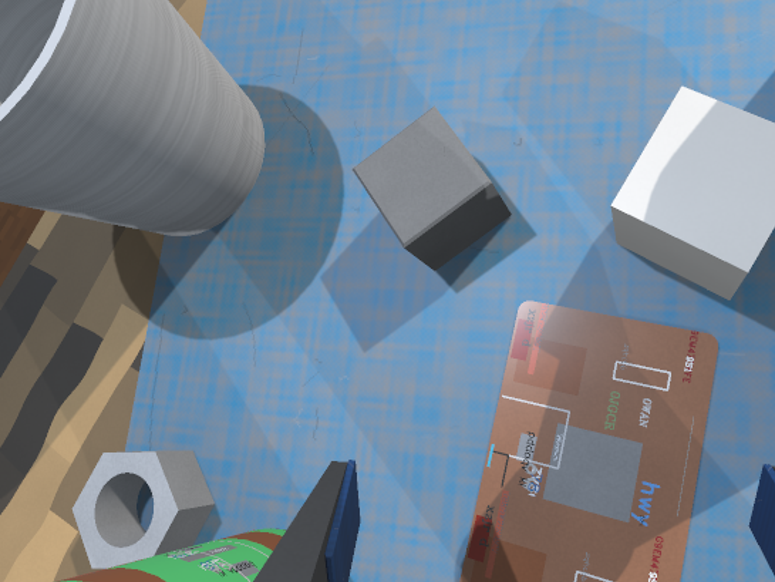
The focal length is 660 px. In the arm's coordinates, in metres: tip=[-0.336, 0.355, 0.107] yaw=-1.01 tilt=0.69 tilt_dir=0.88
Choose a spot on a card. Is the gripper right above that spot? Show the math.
Card: at (589, 468)
Where the gripper would land if it went straight down: (576, 477)
Error right in the image ≈ 0.003 m
Error up in the image ≈ 0.003 m
Image right, in the arm's axes = (cos(yaw), sin(yaw)) = (cos(-1.01), sin(-1.01)) = (0.532, -0.847)
Image up, in the arm's axes = (-sin(yaw), cos(yaw)) = (0.847, 0.532)
Move = error right × image right + error up × image up = 0.003 × (0.532, -0.847) + 0.003 × (0.847, 0.532) = (0.004, -0.001) m
New position = tip + move = (-0.336, 0.355) + (0.004, -0.001) = (-0.332, 0.354) m
Length of the move = √(0.004² + (-0.001)²) = 0.004 m
Lined up (within 0.02 m)? 0.004 < 0.02, so yes
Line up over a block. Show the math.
Block: at (710, 189)
Where the gripper would land if it went straight down: (576, 477)
Error right in the image ≈ 0.035 m
Error up in the image ≈ 0.065 m
Image right, in the arm's axes = (cos(yaw), sin(yaw)) = (cos(-1.01), sin(-1.01)) = (0.532, -0.847)
Image up, in the arm's axes = (-sin(yaw), cos(yaw)) = (0.847, 0.532)
Move = error right × image right + error up × image up = 0.035 × (0.532, -0.847) + 0.065 × (0.847, 0.532) = (0.074, 0.005) m
New position = tip + move = (-0.336, 0.355) + (0.074, 0.005) = (-0.262, 0.360) m
Length of the move = √(0.074² + 0.005²) = 0.074 m
Already lined up (within 0.02 m)? 0.074 ≥ 0.02, so no
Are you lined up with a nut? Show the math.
Nut: at (118, 500)
Where the gripper would land if it went straight down: (576, 477)
Error right in the image ≈ -0.139 m
Error up in the image ≈ -0.008 m
Image right, in the arm's axes = (cos(yaw), sin(yaw)) = (cos(-1.01), sin(-1.01)) = (0.532, -0.847)
Image up, in the arm's axes = (-sin(yaw), cos(yaw)) = (0.847, 0.532)
Move = error right × image right + error up × image up = -0.139 × (0.532, -0.847) + (-0.008) × (0.847, 0.532) = (-0.081, 0.113) m
New position = tip + move = (-0.336, 0.355) + (-0.081, 0.113) = (-0.417, 0.468) m
Length of the move = √((-0.081)² + 0.113²) = 0.139 m
Lined up (within 0.02 m)? 0.139 ≥ 0.02, so no
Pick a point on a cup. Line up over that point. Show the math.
Cup: at (114, 94)
Where the gripper would land if it went straight down: (576, 477)
Error right in the image ≈ -0.097 m
Error up in the image ≈ 0.088 m
Image right, in the arm's axes = (cos(yaw), sin(yaw)) = (cos(-1.01), sin(-1.01)) = (0.532, -0.847)
Image up, in the arm's axes = (-sin(yaw), cos(yaw)) = (0.847, 0.532)
Move = error right × image right + error up × image up = -0.097 × (0.532, -0.847) + 0.088 × (0.847, 0.532) = (0.023, 0.129) m
New position = tip + move = (-0.336, 0.355) + (0.023, 0.129) = (-0.313, 0.484) m
Length of the move = √(0.023² + 0.129²) = 0.131 m
Already lined up (within 0.02 m)? 0.131 ≥ 0.02, so no
